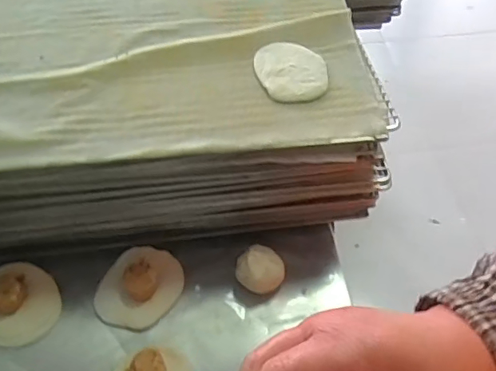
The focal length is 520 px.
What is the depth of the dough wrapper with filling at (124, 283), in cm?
58.8
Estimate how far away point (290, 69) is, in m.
0.587
